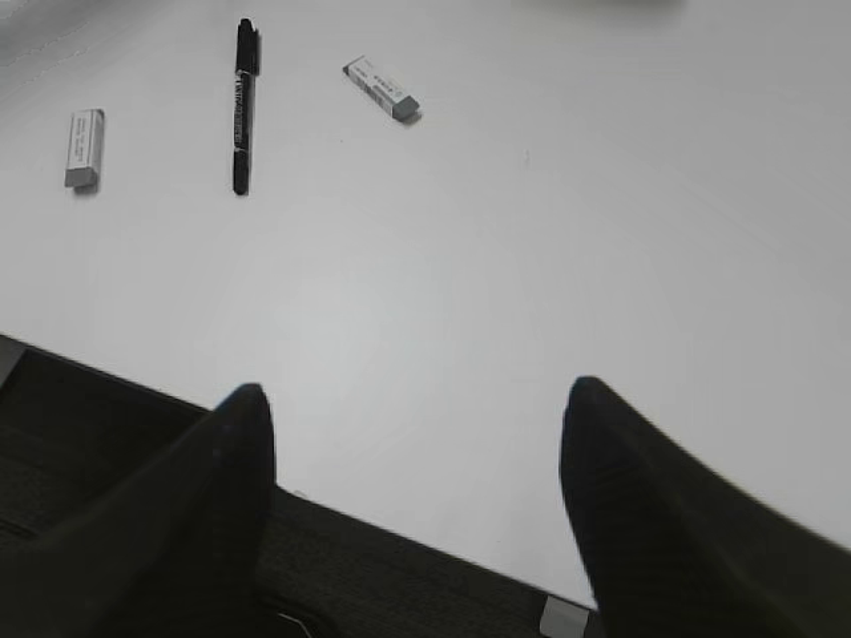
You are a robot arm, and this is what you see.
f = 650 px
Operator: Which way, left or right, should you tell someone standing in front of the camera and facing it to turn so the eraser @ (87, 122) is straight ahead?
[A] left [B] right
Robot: [B] right
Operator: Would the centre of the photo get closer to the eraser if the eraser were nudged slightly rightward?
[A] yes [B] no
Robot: [A] yes
